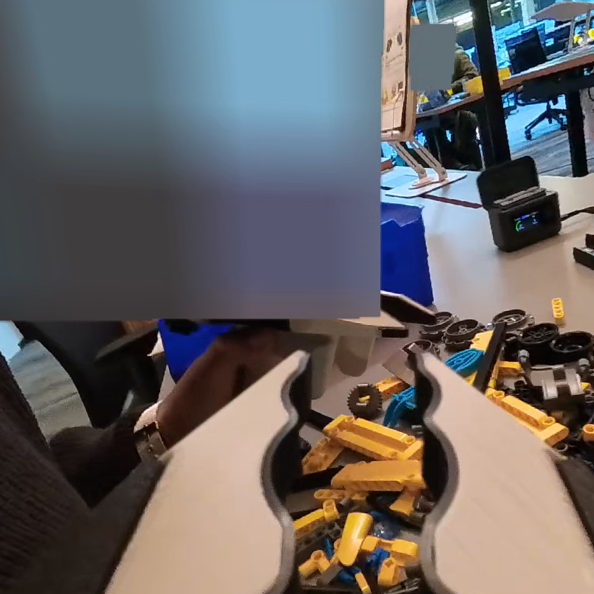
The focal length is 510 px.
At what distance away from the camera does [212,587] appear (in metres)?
0.07

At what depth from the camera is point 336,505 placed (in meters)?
0.29

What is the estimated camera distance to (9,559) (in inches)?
8.65

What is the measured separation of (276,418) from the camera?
104 mm

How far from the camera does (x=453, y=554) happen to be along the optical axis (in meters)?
0.07

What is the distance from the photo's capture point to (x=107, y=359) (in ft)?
3.62

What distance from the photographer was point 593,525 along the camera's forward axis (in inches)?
2.72

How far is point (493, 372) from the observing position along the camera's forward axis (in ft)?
1.16
